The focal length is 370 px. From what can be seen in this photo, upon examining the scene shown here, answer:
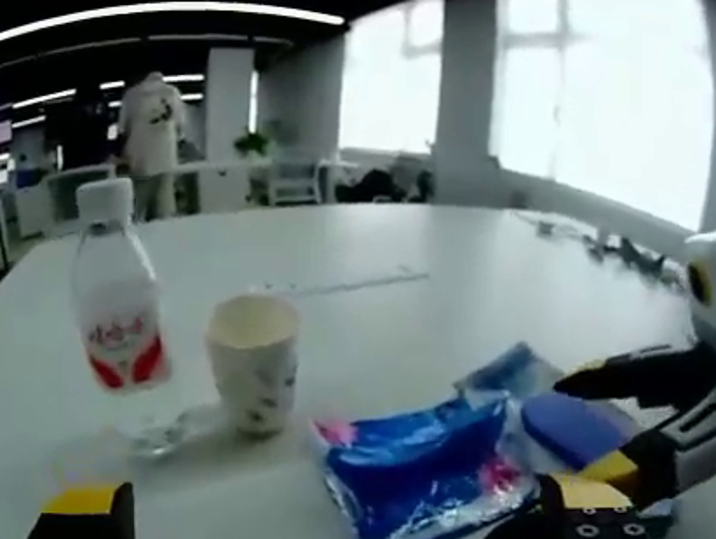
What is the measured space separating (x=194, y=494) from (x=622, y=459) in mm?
248

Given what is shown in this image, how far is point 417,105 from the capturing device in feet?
10.947

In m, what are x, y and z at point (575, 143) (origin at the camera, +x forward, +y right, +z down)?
(2.123, 1.485, -0.910)

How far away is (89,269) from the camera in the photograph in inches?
6.08

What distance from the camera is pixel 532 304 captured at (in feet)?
1.701

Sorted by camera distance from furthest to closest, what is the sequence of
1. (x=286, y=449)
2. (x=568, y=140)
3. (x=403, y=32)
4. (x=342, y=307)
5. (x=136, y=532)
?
(x=403, y=32)
(x=568, y=140)
(x=342, y=307)
(x=286, y=449)
(x=136, y=532)

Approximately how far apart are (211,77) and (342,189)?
3502 millimetres

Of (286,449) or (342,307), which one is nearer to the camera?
(286,449)

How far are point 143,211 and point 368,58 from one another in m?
2.985

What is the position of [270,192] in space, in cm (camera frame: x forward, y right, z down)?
(321.1, -76.1, -70.0)

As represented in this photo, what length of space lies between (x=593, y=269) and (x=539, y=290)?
1.153 ft

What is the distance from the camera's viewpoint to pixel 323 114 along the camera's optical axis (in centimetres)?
464.4

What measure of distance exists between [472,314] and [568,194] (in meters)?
2.281

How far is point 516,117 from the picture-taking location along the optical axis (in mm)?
2479

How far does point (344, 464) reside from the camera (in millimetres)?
178

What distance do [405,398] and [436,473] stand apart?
0.093 meters

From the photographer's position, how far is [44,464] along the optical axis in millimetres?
162

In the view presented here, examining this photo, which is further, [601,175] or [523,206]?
[523,206]

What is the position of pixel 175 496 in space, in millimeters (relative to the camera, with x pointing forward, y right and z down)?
(172, -109, 133)

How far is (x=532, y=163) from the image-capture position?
8.048 feet

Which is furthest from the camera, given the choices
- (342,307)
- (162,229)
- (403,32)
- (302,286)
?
(403,32)

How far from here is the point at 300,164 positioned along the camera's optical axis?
3.296 m

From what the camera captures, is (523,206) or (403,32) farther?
(403,32)
